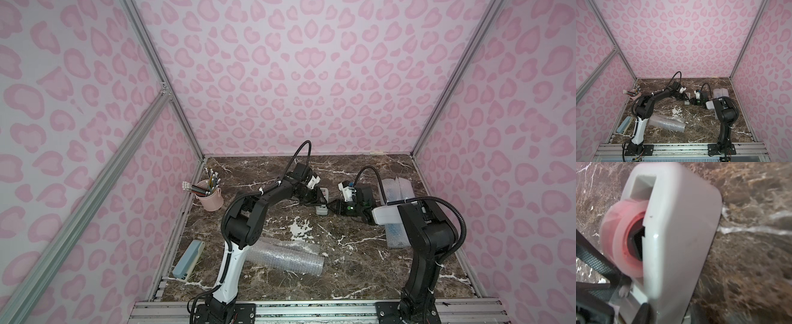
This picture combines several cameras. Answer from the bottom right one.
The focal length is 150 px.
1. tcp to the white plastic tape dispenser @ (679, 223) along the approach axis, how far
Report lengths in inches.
Something like 0.4in.
